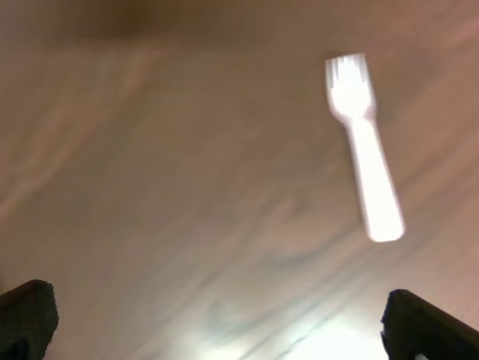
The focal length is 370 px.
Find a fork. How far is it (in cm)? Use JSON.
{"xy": [351, 97], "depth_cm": 30.8}
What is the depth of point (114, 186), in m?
0.313
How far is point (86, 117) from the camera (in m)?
0.312
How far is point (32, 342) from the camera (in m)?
0.087
